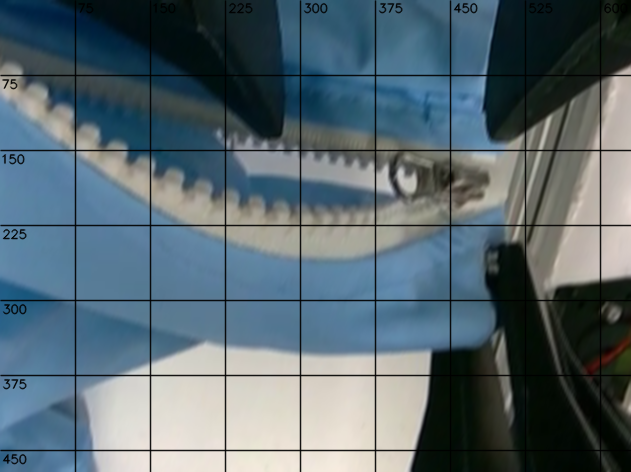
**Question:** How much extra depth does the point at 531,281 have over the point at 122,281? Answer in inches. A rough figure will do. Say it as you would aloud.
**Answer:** two inches

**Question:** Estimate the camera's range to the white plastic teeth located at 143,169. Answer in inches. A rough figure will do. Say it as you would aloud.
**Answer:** four inches

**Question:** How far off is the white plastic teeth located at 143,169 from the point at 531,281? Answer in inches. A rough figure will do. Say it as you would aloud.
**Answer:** four inches

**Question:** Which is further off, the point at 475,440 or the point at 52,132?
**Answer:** the point at 475,440

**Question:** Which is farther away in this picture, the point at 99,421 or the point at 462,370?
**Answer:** the point at 99,421

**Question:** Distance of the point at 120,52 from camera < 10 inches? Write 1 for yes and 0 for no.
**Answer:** 1

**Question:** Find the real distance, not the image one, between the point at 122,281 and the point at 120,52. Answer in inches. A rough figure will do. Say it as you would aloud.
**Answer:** two inches

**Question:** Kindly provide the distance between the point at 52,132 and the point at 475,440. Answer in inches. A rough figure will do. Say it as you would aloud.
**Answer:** four inches

